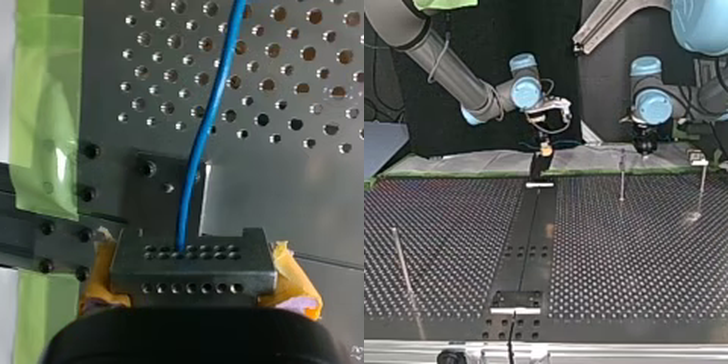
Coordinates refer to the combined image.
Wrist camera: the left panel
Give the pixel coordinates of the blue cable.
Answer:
(205,137)

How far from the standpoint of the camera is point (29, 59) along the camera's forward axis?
31.2 centimetres

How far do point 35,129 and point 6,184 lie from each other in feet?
0.182

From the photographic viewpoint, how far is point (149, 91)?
294 mm

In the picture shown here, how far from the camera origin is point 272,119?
0.902ft

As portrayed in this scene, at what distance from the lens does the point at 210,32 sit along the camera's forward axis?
0.277 meters

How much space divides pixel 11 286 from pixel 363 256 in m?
0.255

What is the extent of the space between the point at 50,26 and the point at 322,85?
178 millimetres

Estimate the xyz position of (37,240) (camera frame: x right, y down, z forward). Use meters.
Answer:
(-0.107, 0.043, 0.336)

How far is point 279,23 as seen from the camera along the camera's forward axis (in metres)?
0.265

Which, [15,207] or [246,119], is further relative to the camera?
[15,207]

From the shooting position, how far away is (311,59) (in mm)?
264

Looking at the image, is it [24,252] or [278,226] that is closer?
[278,226]

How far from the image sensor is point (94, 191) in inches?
12.43

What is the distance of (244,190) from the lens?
0.287 metres

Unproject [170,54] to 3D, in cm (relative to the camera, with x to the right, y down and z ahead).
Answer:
(-0.7, -7.9, 28.5)

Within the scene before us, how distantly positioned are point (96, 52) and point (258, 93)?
4.28 inches

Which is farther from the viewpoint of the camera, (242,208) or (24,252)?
(24,252)
